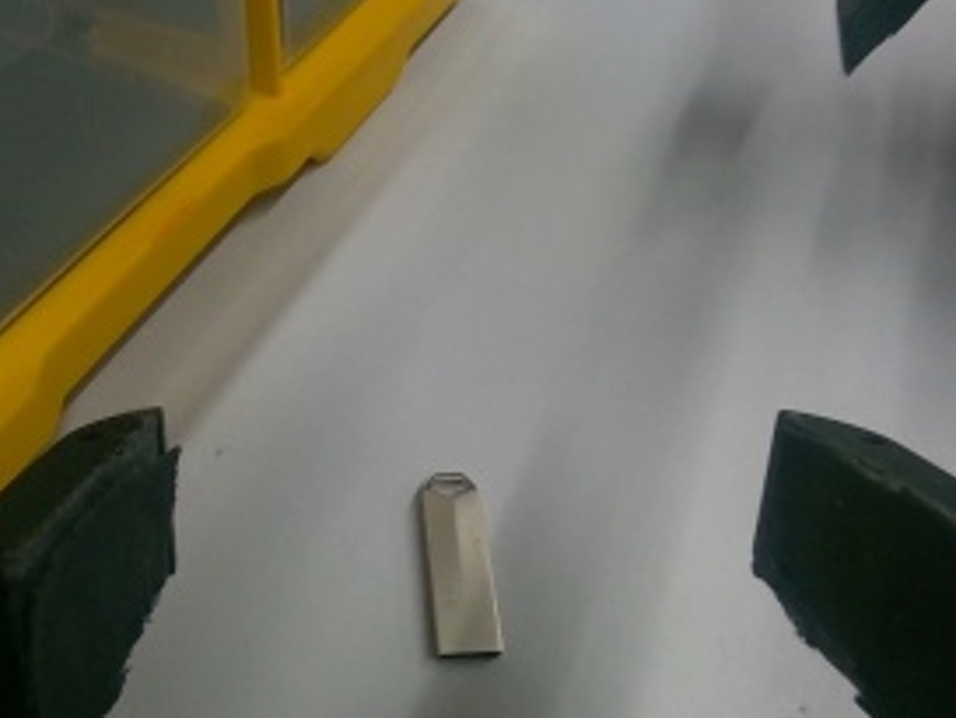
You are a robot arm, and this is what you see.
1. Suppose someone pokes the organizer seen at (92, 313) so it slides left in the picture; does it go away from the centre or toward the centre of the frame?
Away from the centre.
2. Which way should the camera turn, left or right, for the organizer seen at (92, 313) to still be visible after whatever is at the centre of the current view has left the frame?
Left.
